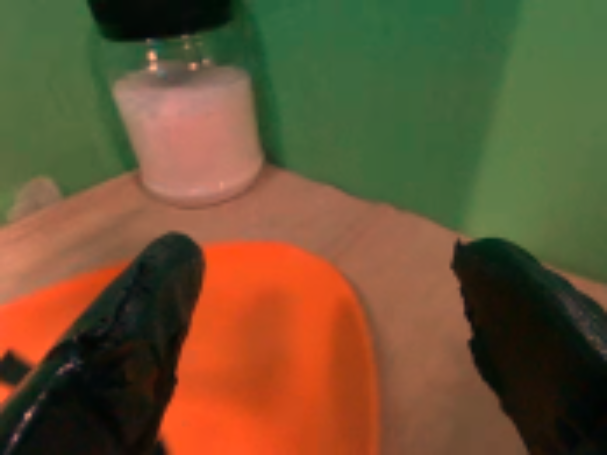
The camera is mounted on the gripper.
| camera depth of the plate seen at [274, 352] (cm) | 20.2 |
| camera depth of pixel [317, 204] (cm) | 31.4 |
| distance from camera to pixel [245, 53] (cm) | 29.4 |
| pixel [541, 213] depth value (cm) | 22.4 |
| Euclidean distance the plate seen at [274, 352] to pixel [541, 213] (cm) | 17.2 |
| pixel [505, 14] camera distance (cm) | 18.8 |
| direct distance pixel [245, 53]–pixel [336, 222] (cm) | 14.7 |
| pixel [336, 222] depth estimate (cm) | 29.3 |
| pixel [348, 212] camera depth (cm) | 30.0 |
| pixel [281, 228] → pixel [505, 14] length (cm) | 19.0 |
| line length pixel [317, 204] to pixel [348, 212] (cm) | 2.8 |
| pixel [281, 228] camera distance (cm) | 29.4 |
